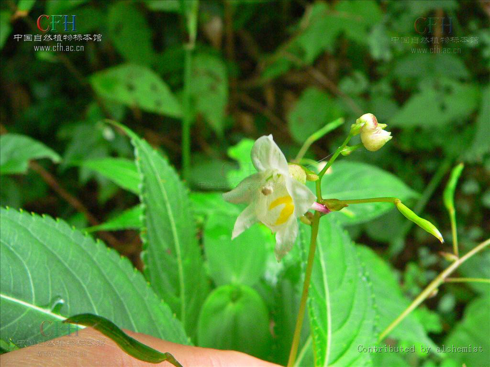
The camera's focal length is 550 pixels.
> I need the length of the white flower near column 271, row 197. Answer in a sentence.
The longest side of the white flower near column 271, row 197 is approximately 0.024 metres.
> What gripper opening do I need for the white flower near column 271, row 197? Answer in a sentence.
The width across the white flower near column 271, row 197 works out to 0.016 metres.
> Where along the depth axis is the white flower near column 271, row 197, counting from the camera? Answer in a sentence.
From the viewpoint of this photo, the white flower near column 271, row 197 is 0.108 metres away.
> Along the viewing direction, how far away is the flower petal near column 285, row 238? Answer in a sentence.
The range from the camera to the flower petal near column 285, row 238 is 0.103 metres.
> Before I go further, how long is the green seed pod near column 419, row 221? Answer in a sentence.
A ruler laid along the green seed pod near column 419, row 221 would read about 0.011 metres.
